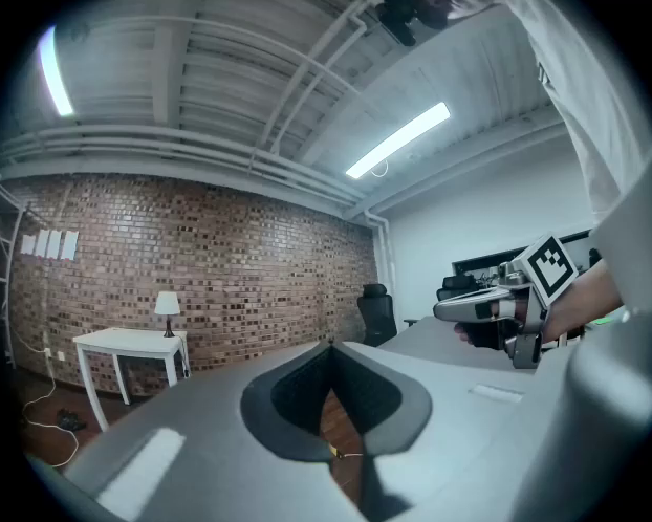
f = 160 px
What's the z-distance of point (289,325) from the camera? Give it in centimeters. ~178.3 cm
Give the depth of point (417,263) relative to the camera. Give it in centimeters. ~239.1 cm
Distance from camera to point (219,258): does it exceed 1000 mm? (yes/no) yes
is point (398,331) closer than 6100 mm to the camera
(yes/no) yes
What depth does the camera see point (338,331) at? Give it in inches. ~86.1 in
